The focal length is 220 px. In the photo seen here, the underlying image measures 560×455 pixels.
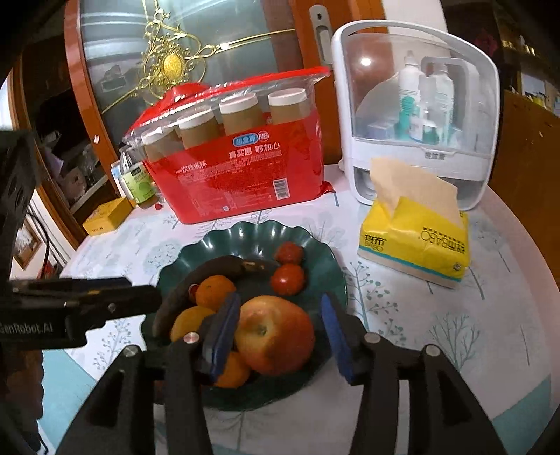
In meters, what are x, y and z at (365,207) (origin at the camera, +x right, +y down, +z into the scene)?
(0.138, -0.054, 0.326)

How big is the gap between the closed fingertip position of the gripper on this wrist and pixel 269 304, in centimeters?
3.5

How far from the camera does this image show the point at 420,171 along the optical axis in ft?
0.723

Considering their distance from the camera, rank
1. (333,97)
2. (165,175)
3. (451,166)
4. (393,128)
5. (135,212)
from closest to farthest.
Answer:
(451,166)
(393,128)
(165,175)
(333,97)
(135,212)

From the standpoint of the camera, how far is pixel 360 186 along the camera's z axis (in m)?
0.309

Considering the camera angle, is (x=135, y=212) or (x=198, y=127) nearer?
(x=198, y=127)

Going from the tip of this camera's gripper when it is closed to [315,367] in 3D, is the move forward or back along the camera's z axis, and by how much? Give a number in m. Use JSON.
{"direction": "forward", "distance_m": 0.020}

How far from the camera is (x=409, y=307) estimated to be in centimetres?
19.2

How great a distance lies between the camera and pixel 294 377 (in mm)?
153

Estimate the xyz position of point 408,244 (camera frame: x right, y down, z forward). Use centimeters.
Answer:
(13.5, 0.3, 19.7)

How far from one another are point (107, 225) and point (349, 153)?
1.992ft

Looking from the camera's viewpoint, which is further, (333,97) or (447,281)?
(333,97)

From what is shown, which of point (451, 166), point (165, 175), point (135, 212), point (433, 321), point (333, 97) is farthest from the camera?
point (135, 212)

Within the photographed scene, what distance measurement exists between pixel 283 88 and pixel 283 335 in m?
0.298

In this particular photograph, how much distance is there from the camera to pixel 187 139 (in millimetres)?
262

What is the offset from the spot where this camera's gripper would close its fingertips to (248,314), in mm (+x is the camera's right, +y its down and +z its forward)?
(-27, 22, 33)

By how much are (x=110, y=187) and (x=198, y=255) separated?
4.963ft

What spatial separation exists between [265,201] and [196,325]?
24.2cm

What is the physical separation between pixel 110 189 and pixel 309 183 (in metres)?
1.590

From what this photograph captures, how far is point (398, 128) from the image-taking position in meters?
0.245

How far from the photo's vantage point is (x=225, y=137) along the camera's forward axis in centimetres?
26.1

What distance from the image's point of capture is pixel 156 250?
35.0 centimetres

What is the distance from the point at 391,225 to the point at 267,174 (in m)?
0.194

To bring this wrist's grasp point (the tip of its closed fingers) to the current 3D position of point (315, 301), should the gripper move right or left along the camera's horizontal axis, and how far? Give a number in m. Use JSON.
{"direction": "right", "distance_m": 0.035}

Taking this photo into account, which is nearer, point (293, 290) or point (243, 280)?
point (293, 290)

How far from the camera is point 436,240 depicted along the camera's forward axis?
0.181 m

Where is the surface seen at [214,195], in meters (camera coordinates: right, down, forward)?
(-0.109, -0.075, 0.333)
